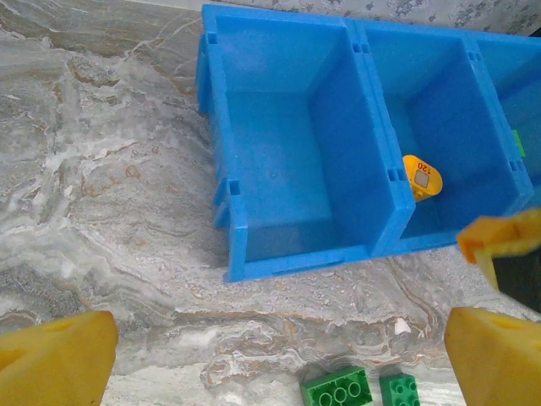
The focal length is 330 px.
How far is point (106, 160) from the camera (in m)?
0.338
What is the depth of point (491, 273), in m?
0.282
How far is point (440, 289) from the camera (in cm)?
40.7
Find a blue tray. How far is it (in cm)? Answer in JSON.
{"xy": [318, 101], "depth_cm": 40.8}
